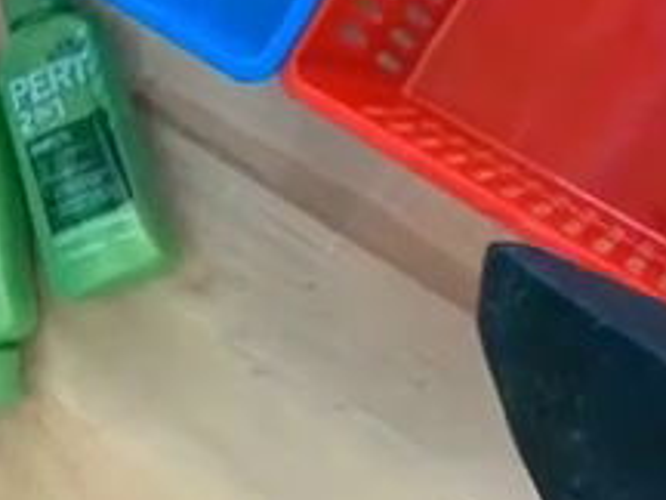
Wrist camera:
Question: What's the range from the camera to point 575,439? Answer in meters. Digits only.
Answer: 0.098

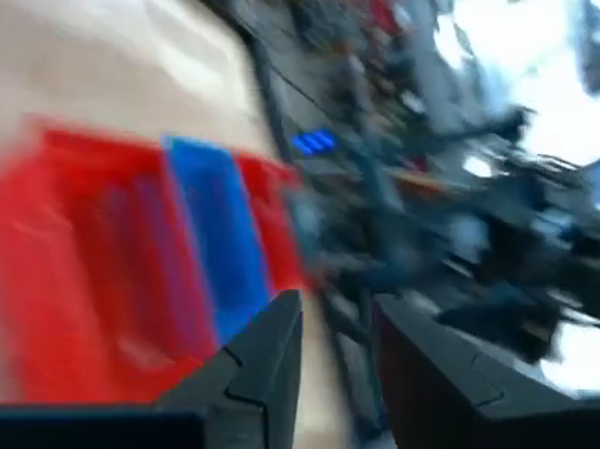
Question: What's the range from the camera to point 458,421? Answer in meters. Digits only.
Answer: 0.061

